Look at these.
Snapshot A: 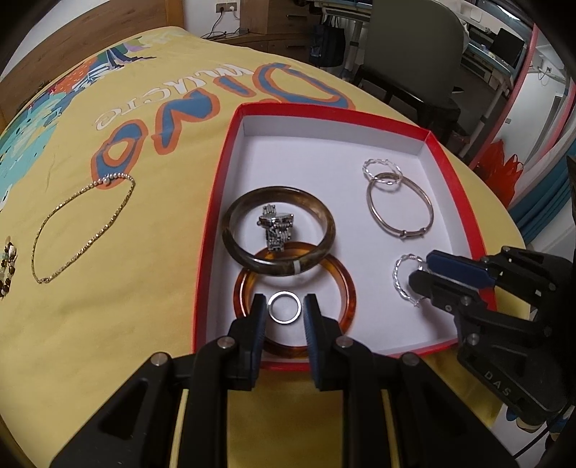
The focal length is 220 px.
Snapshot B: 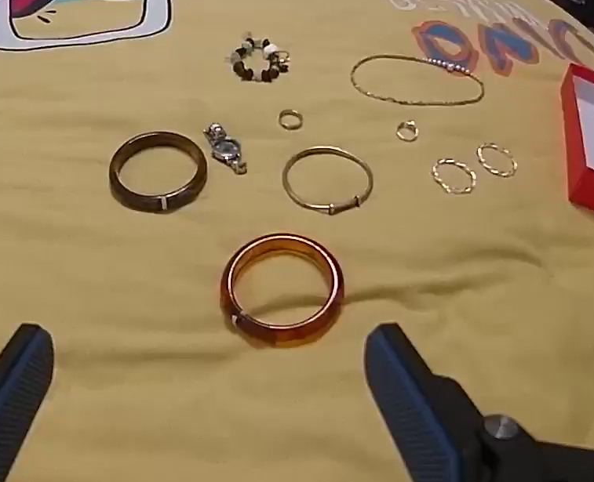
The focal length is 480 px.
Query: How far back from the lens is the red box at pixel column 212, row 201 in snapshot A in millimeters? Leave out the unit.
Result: 127
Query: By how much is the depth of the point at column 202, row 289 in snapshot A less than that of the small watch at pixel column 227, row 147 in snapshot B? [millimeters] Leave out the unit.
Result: 268
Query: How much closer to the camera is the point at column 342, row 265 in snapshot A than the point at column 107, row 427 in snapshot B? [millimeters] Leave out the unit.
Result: 91
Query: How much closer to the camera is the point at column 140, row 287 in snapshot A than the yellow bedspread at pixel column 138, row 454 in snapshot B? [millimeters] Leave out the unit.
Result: 99
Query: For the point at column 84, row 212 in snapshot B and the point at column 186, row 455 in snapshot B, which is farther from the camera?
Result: point at column 84, row 212 in snapshot B
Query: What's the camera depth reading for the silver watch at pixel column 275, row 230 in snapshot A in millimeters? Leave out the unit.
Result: 139
